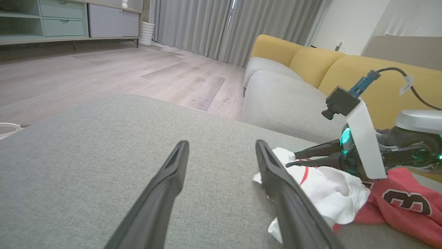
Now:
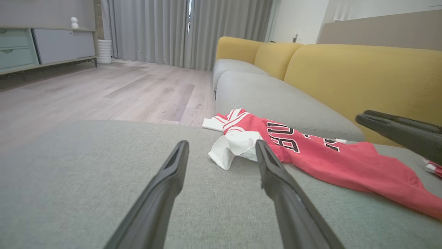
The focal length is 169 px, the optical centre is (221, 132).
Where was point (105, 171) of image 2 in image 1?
[149, 140]
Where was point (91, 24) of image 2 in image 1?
[139, 6]
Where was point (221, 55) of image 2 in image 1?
[257, 53]
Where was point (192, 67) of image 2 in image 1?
[226, 61]
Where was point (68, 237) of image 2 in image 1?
[119, 186]
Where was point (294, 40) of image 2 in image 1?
[337, 48]
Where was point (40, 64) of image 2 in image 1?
[89, 37]
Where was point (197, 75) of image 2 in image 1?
[229, 69]
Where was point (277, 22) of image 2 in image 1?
[321, 27]
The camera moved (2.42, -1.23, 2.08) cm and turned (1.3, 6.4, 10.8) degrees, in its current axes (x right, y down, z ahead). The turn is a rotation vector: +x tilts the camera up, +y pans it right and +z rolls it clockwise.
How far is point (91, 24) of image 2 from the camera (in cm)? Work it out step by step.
Same point in image 1: (139, 6)
Lens distortion: too large to triangulate
Estimated depth ≈ 244.4 cm
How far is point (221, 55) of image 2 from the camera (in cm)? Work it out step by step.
Same point in image 1: (257, 53)
Lens distortion: small
Without the rotation = (257, 53) rotated by (-1.3, -6.4, -10.8) degrees = (223, 55)
Disparity in x = 223 − 221 = 2 px, too small to triangulate
Estimated depth ≈ 264.7 cm
